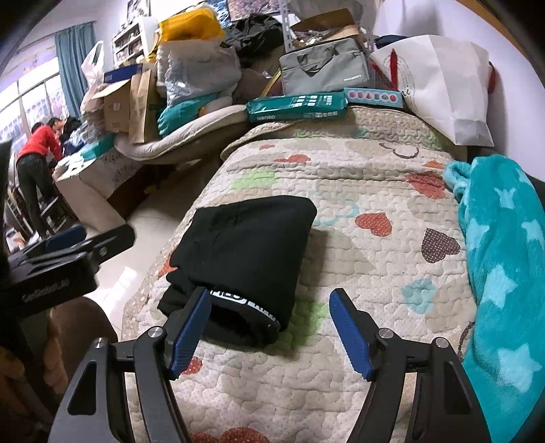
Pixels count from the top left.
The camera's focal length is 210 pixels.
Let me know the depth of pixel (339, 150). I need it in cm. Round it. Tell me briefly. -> The depth is 48 centimeters.
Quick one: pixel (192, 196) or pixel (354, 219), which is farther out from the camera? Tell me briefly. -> Pixel (192, 196) is the more distant one.
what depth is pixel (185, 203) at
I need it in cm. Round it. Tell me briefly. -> Its depth is about 107 centimeters.
